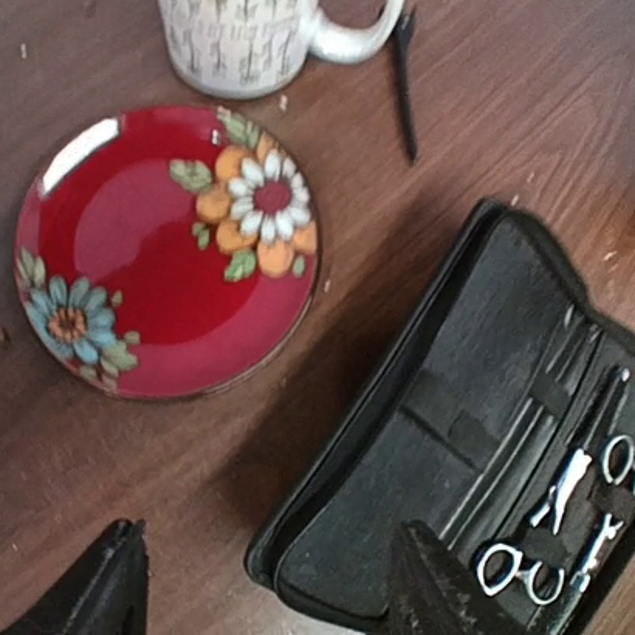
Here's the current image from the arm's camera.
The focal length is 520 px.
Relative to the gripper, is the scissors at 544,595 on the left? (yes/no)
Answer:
No
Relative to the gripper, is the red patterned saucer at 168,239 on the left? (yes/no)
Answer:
Yes
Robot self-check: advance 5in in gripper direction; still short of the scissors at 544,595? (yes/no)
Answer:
No
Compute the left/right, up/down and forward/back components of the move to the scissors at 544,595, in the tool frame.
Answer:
0.153m to the right / 0.164m down / 0.070m forward
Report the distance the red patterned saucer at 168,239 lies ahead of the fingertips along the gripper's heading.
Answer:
0.188m
